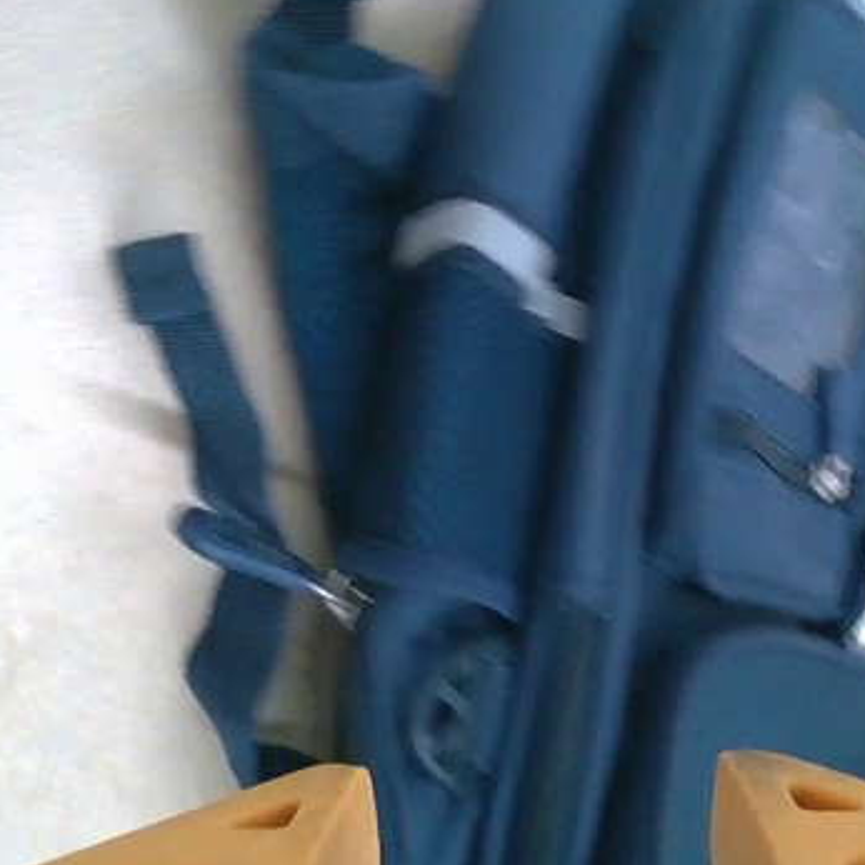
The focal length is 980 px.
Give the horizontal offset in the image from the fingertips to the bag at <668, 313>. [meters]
0.033 meters to the right
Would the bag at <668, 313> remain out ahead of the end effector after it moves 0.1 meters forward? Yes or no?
Yes
